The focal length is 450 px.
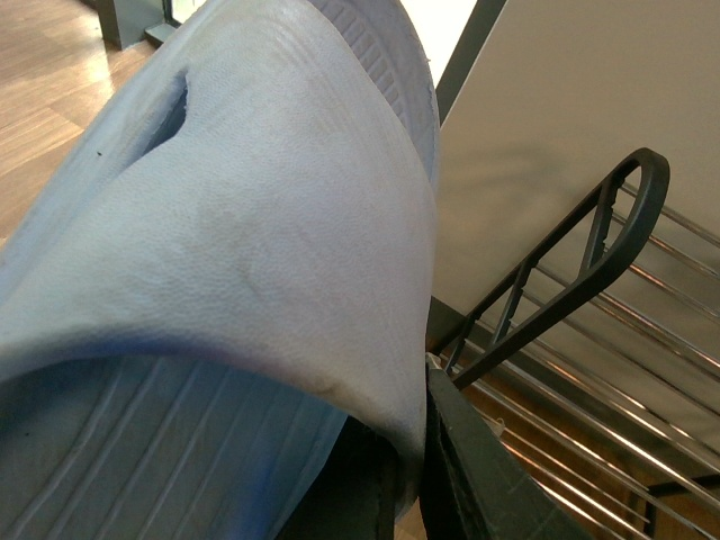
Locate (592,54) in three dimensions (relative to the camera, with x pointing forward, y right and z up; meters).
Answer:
(0.416, 0.218, 0.208)

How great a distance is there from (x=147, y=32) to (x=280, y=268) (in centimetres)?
130.6

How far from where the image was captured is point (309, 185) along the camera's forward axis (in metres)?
0.068

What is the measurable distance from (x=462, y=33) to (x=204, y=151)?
476 mm

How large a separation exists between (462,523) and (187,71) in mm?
90

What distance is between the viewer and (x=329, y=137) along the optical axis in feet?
0.246

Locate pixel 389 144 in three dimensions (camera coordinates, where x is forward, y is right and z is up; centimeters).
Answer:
(9.1, 0.6, 2.7)

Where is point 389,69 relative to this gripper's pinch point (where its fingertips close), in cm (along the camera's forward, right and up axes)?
(2.4, 0.0, 8.0)

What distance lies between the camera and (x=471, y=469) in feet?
0.214

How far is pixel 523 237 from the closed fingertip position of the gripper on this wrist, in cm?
52.7

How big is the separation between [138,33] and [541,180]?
105.9 cm

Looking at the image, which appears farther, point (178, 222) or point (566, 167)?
point (566, 167)

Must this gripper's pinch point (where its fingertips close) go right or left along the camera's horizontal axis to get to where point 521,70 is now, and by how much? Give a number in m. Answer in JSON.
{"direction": "right", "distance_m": 0.157}

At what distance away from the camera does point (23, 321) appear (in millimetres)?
60

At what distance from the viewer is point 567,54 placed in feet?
1.396

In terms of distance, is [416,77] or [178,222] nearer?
[178,222]

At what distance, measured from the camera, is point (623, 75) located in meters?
0.415

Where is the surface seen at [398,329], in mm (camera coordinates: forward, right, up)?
(75, 7, -9)

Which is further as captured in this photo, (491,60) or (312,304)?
(491,60)

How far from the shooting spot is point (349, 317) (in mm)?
65

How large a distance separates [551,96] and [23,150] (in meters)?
0.982

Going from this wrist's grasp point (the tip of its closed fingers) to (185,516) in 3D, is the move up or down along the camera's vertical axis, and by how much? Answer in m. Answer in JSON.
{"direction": "down", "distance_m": 0.024}

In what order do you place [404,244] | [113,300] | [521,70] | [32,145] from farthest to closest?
[32,145]
[521,70]
[404,244]
[113,300]

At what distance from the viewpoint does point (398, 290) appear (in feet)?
0.251

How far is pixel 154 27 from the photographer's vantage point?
3.641 feet

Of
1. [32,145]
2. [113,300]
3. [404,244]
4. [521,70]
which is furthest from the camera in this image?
[32,145]

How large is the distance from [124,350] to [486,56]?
497mm
